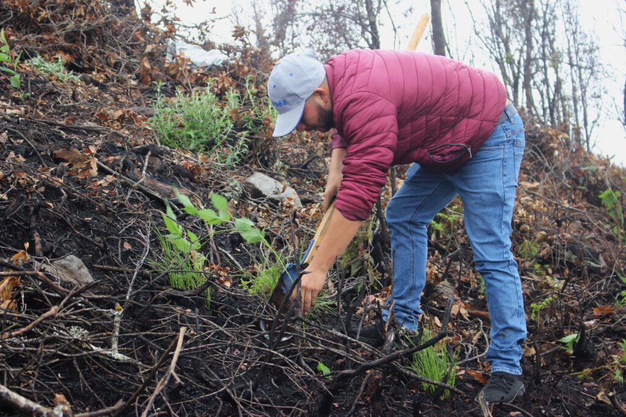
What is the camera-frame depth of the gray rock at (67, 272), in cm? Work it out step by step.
Edge pixels: (41, 265), (93, 281)
Physical span across the line of sight ≈ 29.1 cm
Apparent span = √((93 - 41)² + (281 - 265)²) = 54 px
Focal length ≈ 490 px
Distance = focal length · physical span / apparent span = 490 · 29.1 / 54 = 264.1 cm
